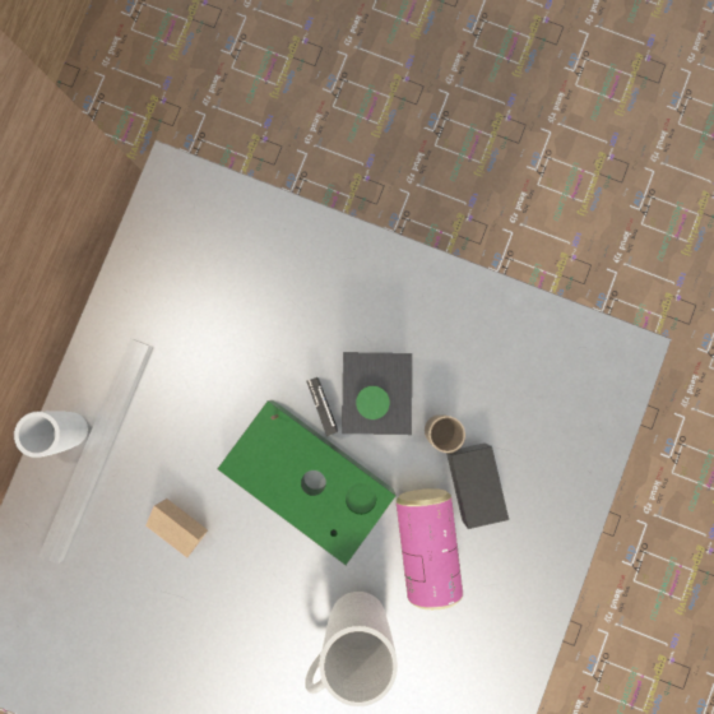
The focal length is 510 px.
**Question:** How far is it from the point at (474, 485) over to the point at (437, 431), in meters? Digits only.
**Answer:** 0.08

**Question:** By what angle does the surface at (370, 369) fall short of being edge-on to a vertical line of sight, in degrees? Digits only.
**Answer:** 90

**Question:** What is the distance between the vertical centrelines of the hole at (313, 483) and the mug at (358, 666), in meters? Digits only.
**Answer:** 0.18

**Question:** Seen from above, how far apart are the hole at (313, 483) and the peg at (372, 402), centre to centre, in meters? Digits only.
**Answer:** 0.12

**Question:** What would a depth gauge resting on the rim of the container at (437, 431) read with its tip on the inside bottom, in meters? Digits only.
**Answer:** 0.05

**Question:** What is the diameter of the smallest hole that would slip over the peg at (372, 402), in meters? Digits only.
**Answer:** 0.04

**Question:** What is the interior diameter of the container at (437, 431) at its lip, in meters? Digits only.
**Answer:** 0.04

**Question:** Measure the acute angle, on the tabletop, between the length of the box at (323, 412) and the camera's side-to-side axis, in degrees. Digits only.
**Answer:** 69

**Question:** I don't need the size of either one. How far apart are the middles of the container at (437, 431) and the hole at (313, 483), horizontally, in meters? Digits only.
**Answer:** 0.17

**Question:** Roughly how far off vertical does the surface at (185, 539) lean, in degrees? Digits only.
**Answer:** 48

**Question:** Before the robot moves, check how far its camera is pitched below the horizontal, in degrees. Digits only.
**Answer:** 87

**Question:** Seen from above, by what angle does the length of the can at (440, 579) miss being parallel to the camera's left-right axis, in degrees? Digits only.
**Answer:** 83

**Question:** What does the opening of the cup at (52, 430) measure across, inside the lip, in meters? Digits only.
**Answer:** 0.04

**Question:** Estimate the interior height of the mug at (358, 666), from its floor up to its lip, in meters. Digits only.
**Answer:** 0.10

